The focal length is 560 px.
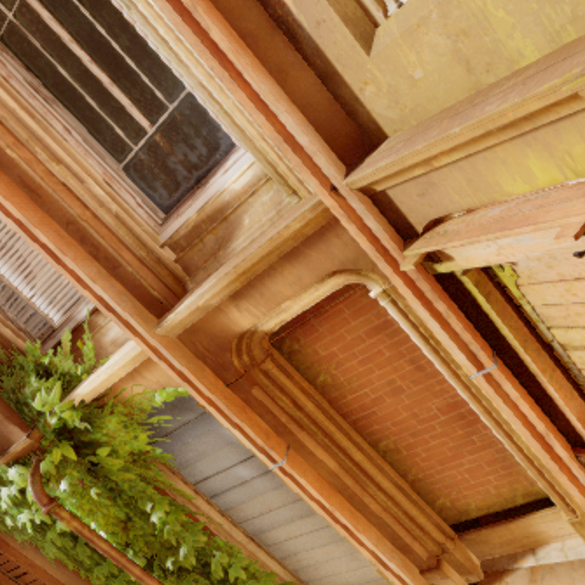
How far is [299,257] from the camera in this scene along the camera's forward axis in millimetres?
4557

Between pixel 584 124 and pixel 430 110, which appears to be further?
pixel 430 110

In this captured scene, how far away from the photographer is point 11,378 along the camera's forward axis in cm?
583

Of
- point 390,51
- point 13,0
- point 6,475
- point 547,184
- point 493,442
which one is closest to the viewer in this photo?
point 547,184

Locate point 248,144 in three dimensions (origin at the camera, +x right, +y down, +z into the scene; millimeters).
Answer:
(-354, -1080, 4362)

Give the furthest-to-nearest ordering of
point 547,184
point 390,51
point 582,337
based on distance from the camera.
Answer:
point 582,337
point 390,51
point 547,184

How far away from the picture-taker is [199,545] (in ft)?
21.2

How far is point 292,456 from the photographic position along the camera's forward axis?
560cm

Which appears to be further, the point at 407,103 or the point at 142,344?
the point at 142,344

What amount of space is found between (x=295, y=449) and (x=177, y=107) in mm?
3401

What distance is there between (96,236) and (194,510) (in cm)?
380

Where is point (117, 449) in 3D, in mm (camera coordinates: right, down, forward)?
(-2027, 1825, 6091)

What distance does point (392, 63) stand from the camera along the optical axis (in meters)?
3.48

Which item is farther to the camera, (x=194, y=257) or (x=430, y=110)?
(x=194, y=257)

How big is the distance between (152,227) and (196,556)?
4332mm

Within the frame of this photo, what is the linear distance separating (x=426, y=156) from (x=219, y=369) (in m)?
2.85

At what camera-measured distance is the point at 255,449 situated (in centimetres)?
544

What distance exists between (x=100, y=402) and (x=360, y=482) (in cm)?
296

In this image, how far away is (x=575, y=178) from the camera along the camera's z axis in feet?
9.90

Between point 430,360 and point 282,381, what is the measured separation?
1.40 meters

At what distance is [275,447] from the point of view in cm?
545

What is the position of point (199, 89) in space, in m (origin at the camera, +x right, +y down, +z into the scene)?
(-0.70, -1.44, 4.23)

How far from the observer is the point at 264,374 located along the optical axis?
543 cm
